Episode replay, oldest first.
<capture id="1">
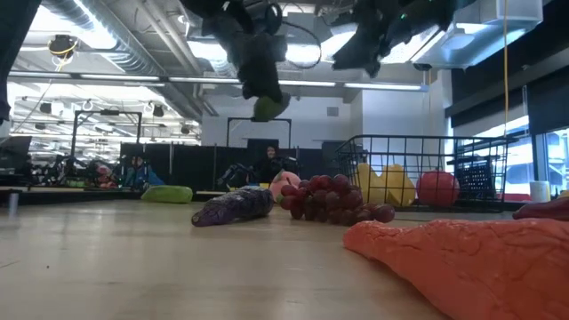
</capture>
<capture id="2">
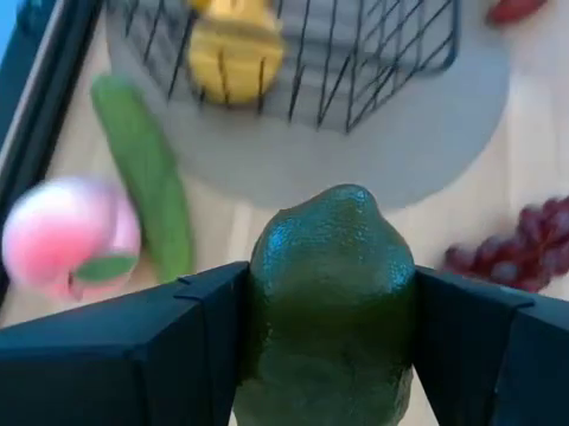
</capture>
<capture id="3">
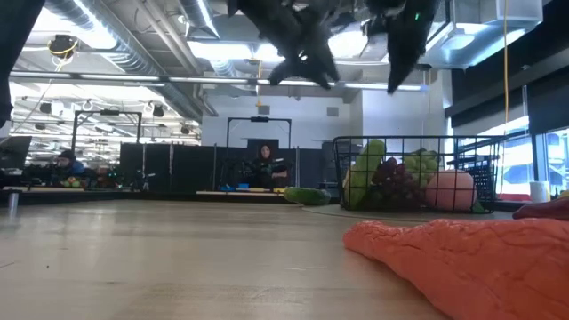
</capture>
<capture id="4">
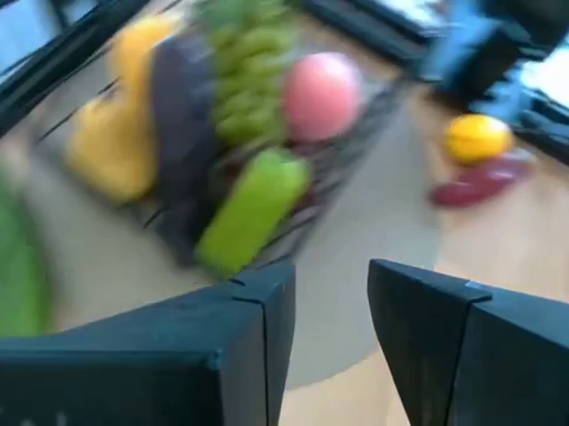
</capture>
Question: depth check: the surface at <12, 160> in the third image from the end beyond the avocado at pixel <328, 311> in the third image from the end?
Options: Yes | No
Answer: Yes

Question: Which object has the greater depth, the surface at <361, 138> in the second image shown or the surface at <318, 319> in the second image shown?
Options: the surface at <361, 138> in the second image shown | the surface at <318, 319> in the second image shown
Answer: the surface at <361, 138> in the second image shown

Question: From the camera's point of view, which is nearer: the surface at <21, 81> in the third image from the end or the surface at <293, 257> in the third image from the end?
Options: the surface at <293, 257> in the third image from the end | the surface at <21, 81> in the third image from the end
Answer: the surface at <293, 257> in the third image from the end

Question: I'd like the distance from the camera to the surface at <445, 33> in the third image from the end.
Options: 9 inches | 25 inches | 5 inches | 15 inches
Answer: 15 inches

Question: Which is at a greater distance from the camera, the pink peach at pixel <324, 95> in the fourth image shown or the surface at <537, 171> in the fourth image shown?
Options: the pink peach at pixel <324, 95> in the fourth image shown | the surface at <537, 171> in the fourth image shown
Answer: the surface at <537, 171> in the fourth image shown

